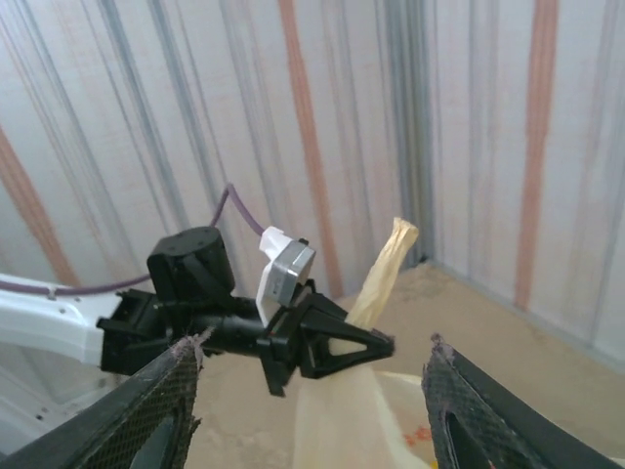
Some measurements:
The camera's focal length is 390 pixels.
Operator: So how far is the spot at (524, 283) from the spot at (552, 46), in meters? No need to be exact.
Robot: 0.43m
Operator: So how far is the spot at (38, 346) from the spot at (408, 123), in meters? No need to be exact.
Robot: 0.79m
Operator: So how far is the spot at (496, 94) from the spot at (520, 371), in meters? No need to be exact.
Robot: 0.48m
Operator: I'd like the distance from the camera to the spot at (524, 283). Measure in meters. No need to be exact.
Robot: 0.76m
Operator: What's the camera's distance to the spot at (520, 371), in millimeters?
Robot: 629mm
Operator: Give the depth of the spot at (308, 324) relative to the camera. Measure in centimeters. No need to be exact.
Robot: 32cm
